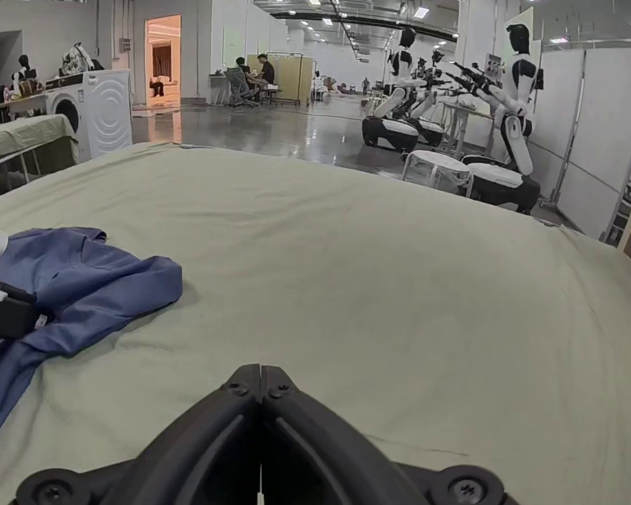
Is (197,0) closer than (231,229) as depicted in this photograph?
No

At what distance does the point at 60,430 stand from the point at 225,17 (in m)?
8.113

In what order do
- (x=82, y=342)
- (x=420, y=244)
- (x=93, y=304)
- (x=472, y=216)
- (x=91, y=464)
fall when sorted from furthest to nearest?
(x=472, y=216) > (x=420, y=244) > (x=93, y=304) > (x=82, y=342) > (x=91, y=464)

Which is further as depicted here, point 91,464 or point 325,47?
point 325,47

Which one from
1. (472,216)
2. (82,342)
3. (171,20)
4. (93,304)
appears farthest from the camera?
(171,20)

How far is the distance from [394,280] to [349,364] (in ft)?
0.577

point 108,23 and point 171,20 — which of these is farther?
point 171,20

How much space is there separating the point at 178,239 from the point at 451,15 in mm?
9051

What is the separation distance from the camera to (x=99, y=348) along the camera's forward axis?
239 mm

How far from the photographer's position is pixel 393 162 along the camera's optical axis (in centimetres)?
318.0

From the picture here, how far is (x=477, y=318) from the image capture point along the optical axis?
381 millimetres

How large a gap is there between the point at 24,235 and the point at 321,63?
7893 mm

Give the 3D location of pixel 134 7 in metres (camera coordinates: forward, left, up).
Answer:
(4.860, 4.196, 6.255)

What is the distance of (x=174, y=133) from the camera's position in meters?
3.564

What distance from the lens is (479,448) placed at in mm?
220

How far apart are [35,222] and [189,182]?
1.189 feet

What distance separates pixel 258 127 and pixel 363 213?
4150 mm

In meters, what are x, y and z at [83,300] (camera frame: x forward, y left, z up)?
(0.252, 0.244, -0.055)

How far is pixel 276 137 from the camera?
3700 millimetres

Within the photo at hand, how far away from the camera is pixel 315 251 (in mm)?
467

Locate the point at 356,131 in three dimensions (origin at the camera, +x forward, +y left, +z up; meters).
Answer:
(4.755, -0.742, 1.989)

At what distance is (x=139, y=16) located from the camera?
5002mm

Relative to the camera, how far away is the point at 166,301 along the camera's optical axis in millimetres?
308
